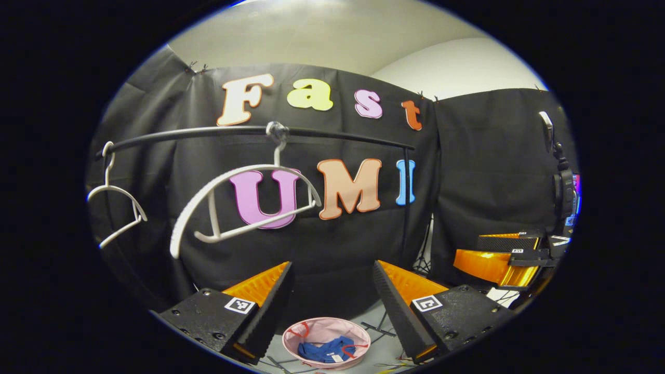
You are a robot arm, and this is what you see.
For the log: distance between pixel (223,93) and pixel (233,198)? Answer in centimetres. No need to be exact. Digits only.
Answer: 59
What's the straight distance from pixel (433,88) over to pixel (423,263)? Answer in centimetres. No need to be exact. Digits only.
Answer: 160
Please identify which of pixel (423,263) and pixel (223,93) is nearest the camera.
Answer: pixel (223,93)
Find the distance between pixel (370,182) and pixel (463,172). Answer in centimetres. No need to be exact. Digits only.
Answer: 66
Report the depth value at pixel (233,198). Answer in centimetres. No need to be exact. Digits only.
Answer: 59
